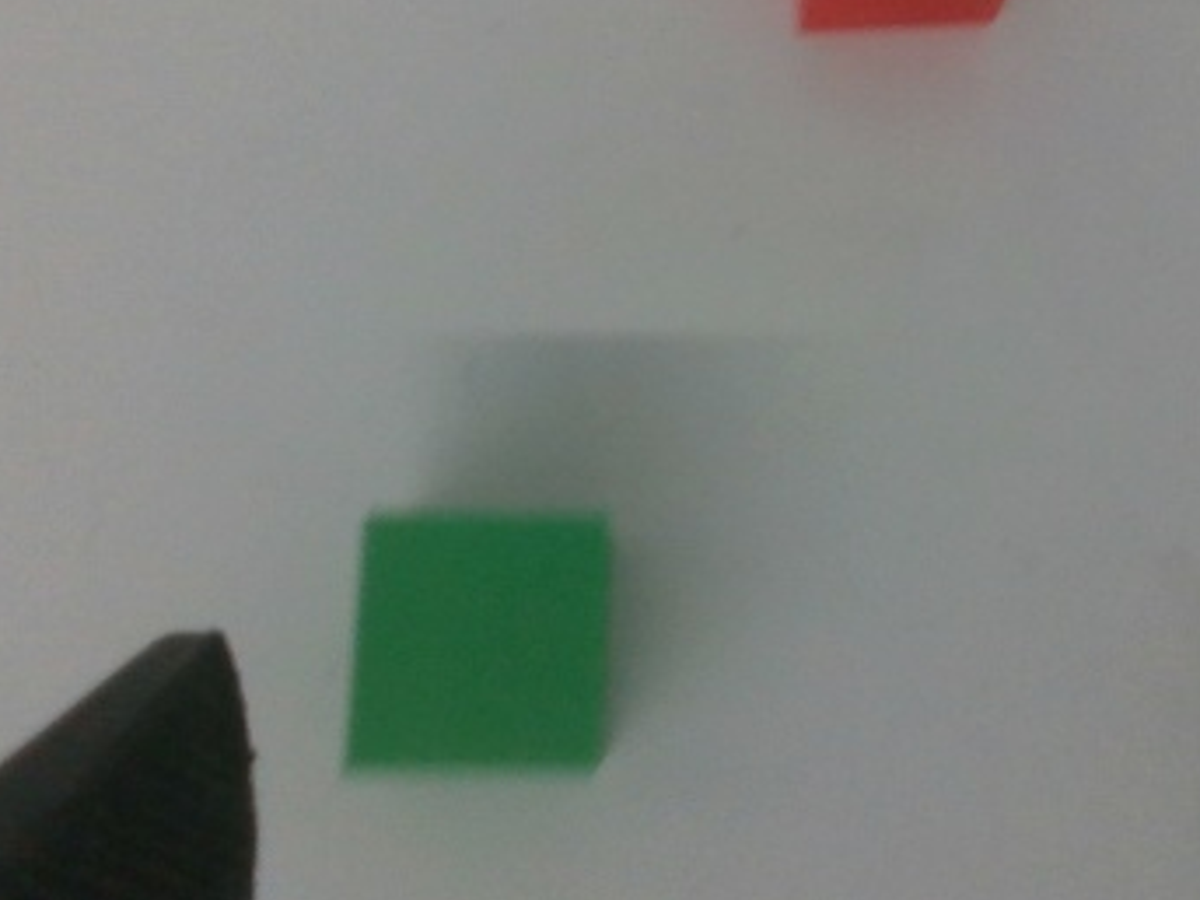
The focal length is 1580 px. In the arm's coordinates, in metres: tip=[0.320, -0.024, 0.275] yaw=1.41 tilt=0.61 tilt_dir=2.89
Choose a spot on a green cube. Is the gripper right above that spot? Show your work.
Green cube: at (481, 639)
Going straight down, the gripper lands at: (664, 724)
Offset right in the image ≈ -0.037 m
Offset up in the image ≈ 0.017 m
Image right, in the arm's axes = (cos(yaw), sin(yaw)) = (cos(1.41), sin(1.41)) = (0.160, 0.987)
Image up, in the arm's axes = (-sin(yaw), cos(yaw)) = (-0.987, 0.160)
Move = offset right · image right + offset up · image up = -0.037 · (0.160, 0.987) + 0.017 · (-0.987, 0.160) = (-0.023, -0.034) m
Target = tip + move = (0.320, -0.024) + (-0.023, -0.034) = (0.297, -0.058) m
Length of the move = √((-0.023)² + (-0.034)²) = 0.041 m
Lined up (within 0.02 m)? 0.041 ≥ 0.02, so no
